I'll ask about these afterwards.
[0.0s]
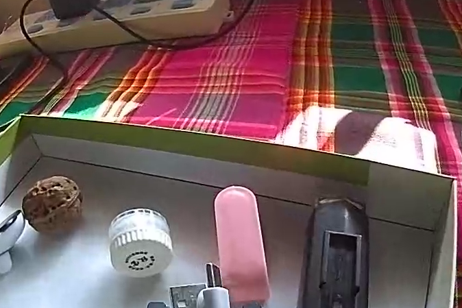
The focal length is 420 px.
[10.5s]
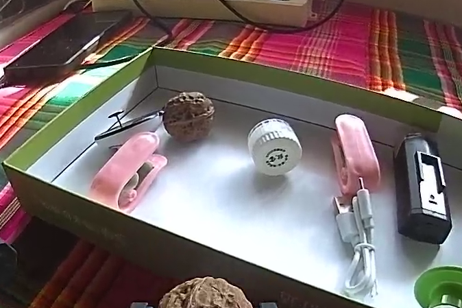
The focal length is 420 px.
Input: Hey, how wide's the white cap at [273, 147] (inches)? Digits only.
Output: 1.1
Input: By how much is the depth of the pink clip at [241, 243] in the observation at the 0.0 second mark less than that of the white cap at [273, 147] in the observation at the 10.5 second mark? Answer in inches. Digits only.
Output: 2.3
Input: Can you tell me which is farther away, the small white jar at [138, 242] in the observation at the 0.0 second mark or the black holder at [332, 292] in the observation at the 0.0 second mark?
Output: small white jar
